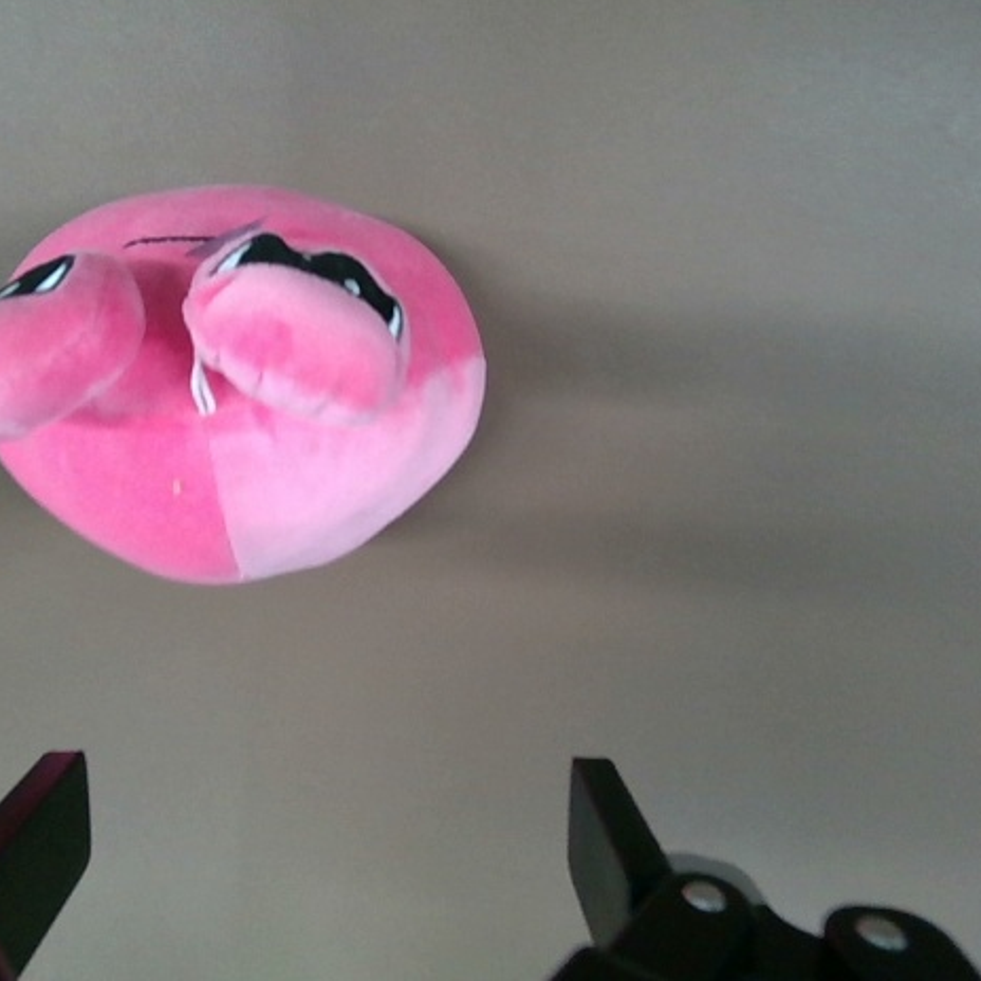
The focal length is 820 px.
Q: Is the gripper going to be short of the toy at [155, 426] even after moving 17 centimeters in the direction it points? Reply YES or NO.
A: NO
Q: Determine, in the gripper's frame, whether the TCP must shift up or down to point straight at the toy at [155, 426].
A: up
